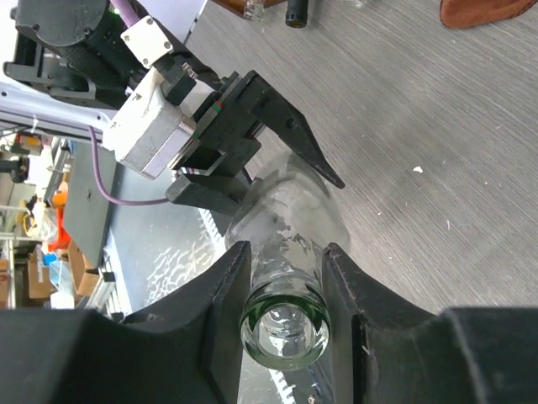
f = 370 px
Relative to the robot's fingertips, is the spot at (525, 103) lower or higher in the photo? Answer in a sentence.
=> In the photo, the spot at (525, 103) appears higher than the robot's fingertips.
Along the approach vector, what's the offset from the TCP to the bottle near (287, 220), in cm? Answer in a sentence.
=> Along where the gripper points, the separation between its tips and the bottle near (287, 220) is 2.4 cm.
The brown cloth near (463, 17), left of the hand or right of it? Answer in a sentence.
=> With the gripper as reference, the brown cloth near (463, 17) sits to the right.
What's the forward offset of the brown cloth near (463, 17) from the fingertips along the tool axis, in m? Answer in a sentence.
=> To be level with the brown cloth near (463, 17), the gripper must still advance 0.277 m.
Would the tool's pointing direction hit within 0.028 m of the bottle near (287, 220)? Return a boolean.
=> true
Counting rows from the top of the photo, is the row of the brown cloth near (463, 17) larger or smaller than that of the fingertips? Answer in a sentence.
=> The row number is smaller for the brown cloth near (463, 17).
